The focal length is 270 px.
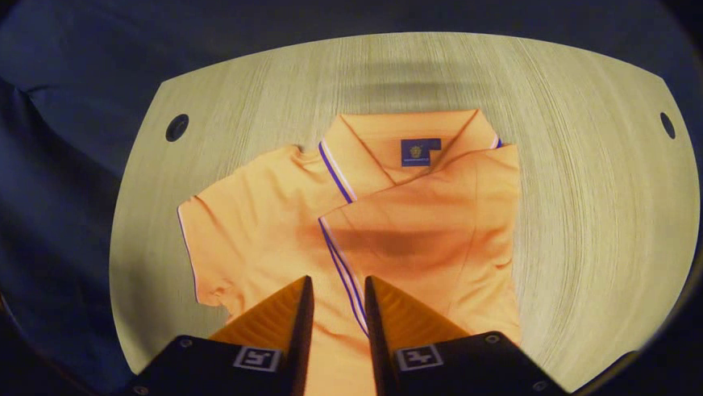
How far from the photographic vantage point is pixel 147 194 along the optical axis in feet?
1.06

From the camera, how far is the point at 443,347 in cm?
7.4

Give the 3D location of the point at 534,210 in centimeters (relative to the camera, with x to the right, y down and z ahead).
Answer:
(18.7, 1.9, 21.6)

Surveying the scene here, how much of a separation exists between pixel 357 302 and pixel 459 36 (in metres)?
0.40

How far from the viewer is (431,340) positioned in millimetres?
86

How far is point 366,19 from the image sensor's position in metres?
0.28

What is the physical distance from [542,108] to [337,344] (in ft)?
1.21

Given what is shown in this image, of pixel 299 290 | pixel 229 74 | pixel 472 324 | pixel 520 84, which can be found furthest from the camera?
pixel 229 74

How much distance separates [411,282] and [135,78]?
1.996 feet

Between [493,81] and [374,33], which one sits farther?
[374,33]

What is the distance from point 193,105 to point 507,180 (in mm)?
464

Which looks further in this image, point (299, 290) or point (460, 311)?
point (460, 311)

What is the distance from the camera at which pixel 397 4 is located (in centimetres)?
23.7

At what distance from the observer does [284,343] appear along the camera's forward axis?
0.280 ft

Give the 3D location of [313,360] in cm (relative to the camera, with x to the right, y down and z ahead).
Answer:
(-3.3, 18.1, 20.4)

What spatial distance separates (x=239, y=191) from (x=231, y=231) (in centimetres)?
5.4

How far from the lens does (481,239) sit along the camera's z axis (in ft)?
0.70

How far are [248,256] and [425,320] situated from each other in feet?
0.72

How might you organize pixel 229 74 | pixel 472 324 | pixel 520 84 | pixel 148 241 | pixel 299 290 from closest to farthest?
pixel 299 290
pixel 472 324
pixel 520 84
pixel 148 241
pixel 229 74

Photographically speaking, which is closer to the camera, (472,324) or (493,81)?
(472,324)

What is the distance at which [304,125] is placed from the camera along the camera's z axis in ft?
0.96

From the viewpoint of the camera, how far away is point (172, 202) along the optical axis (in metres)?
0.31

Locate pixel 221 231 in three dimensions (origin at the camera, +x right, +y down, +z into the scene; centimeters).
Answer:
(-15.3, 4.8, 27.8)
